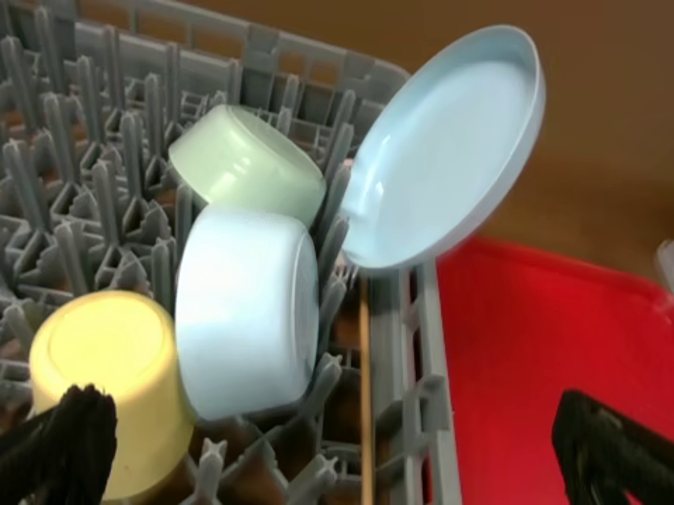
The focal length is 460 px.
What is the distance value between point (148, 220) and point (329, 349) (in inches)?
6.63

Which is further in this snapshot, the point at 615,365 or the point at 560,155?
the point at 560,155

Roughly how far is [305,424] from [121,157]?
0.852ft

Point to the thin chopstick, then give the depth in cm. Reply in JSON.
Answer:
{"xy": [364, 379], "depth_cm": 31.8}

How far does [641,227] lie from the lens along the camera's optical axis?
566mm

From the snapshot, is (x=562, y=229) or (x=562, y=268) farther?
(x=562, y=229)

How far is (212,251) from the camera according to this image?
20.7 centimetres

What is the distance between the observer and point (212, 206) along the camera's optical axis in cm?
23.2

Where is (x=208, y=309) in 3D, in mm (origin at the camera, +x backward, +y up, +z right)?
(-196, -25, -55)

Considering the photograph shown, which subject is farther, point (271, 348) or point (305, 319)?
point (305, 319)

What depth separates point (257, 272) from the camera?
207 millimetres

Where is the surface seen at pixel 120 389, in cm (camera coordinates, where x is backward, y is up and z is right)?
(-17.5, -5.3, -8.4)

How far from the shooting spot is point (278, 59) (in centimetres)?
43.7

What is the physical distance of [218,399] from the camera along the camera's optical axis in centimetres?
20.8

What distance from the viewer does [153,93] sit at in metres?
0.364

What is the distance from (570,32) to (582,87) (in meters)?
0.078

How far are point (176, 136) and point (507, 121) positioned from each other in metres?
0.302

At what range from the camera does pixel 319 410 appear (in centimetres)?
30.2
